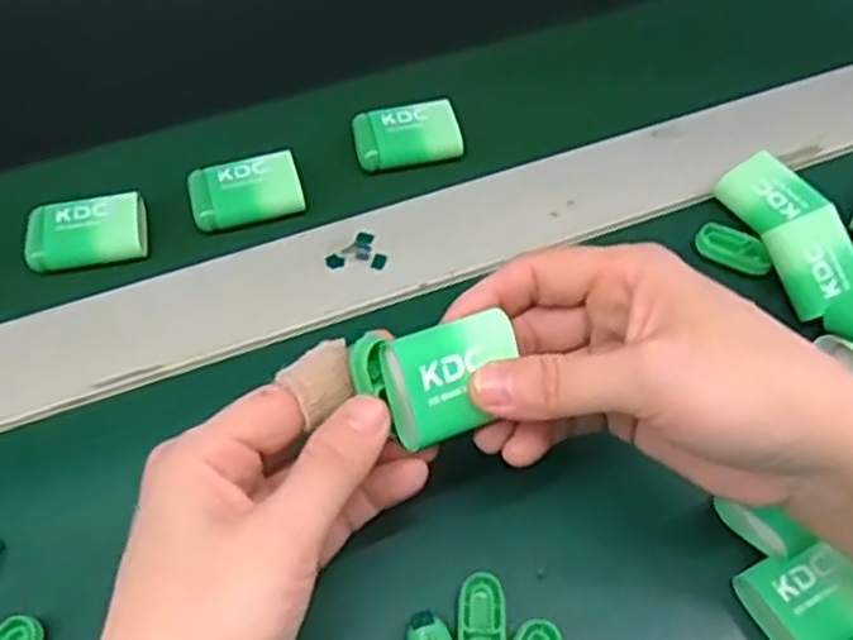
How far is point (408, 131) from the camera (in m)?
0.401
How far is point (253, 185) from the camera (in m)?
0.380
